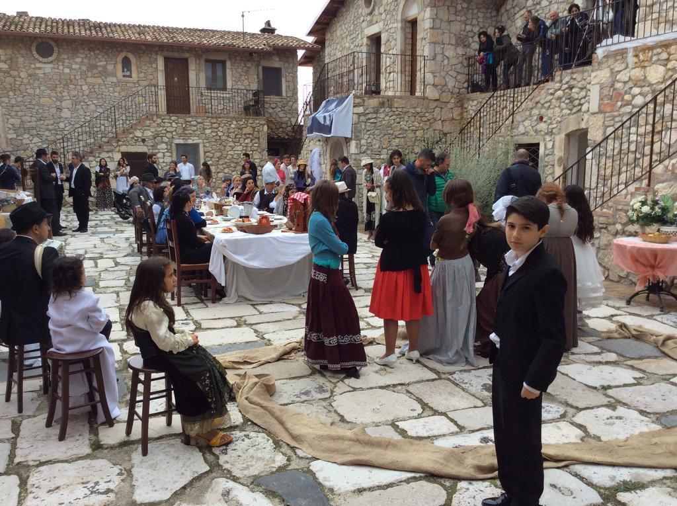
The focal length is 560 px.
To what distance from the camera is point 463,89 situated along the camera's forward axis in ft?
46.5

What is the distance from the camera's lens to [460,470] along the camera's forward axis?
2.97 m

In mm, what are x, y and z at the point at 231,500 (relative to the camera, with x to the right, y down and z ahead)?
(-531, 1221, 2762)

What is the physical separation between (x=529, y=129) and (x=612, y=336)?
6.92 m

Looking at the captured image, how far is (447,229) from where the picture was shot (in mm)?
4453

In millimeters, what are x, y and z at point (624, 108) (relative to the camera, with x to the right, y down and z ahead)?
(4135, -2094, 8086)

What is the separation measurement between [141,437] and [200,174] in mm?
13928

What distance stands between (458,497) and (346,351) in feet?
5.54

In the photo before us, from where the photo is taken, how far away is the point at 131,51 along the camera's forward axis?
20.8m

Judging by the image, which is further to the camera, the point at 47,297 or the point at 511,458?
the point at 47,297

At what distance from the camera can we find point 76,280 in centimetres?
331

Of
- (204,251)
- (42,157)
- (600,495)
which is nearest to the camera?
(600,495)

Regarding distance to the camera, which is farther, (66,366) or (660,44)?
(660,44)

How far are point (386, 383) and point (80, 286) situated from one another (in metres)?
2.24

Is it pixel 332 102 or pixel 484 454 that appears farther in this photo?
pixel 332 102

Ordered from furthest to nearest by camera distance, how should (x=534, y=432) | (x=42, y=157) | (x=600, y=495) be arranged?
1. (x=42, y=157)
2. (x=600, y=495)
3. (x=534, y=432)

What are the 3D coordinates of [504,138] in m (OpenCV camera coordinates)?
(3.54, -2.44, 11.95)

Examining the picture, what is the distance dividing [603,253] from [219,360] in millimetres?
5734

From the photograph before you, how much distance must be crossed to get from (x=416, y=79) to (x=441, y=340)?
440 inches

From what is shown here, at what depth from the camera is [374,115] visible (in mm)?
13281

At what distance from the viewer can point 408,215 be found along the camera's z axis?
425 cm

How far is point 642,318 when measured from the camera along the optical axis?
5969mm

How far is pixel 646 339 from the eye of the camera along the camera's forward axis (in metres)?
5.24
